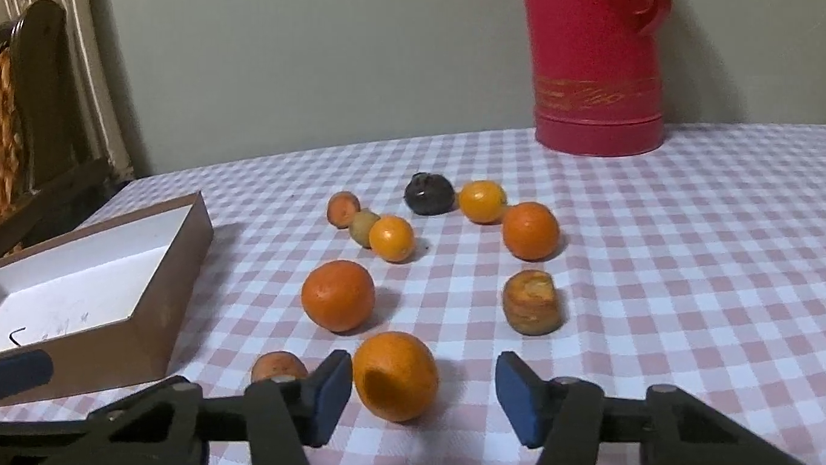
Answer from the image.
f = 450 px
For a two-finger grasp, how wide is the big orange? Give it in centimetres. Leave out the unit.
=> 4.2
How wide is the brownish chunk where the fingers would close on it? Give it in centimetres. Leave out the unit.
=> 3.0
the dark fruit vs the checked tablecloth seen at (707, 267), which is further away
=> dark fruit
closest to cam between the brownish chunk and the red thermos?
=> brownish chunk
